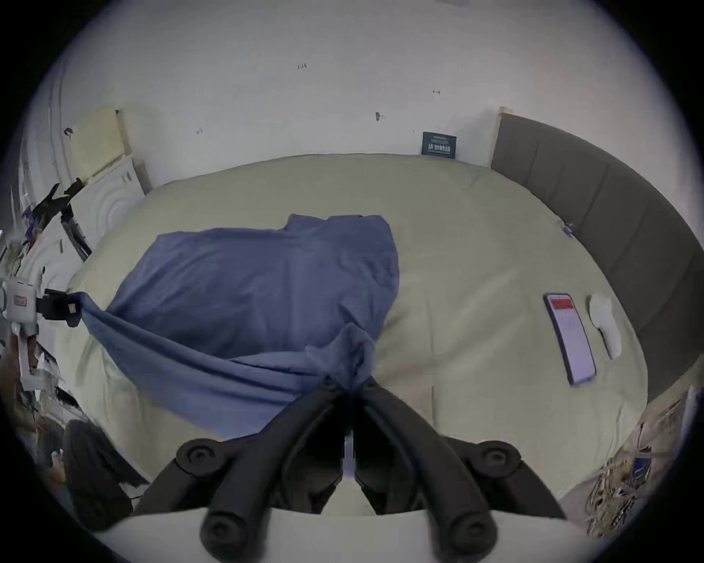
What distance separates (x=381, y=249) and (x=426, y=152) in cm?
87.0

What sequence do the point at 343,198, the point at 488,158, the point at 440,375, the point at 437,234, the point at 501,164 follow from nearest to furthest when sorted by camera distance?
the point at 440,375 < the point at 437,234 < the point at 343,198 < the point at 501,164 < the point at 488,158

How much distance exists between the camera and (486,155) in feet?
2.608

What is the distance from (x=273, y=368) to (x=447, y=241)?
34.5cm

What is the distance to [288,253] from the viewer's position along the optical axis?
31.1 cm

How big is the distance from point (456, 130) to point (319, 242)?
3.222 ft

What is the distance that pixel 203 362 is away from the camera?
0.593 ft

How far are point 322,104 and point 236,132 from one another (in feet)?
1.569

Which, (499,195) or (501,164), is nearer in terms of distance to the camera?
(499,195)

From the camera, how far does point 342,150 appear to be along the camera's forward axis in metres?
0.892

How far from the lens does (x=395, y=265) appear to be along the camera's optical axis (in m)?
0.299

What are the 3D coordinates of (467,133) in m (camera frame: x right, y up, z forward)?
(0.572, 0.736, 0.755)

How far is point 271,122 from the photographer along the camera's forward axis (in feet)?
2.556

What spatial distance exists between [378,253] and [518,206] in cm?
49.3

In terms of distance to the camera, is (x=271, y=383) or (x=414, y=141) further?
(x=414, y=141)

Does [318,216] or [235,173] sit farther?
[235,173]

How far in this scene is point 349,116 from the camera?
30.34 inches

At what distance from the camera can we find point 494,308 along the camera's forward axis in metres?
0.256

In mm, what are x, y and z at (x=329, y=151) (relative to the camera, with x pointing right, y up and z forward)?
(-112, 646, 896)

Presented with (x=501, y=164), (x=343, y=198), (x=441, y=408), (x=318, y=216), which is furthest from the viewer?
(x=501, y=164)

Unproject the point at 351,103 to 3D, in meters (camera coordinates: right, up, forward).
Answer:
(-0.005, 0.819, 0.724)

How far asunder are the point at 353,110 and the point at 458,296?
3.125 ft

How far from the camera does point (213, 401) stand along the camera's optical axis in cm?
17.0
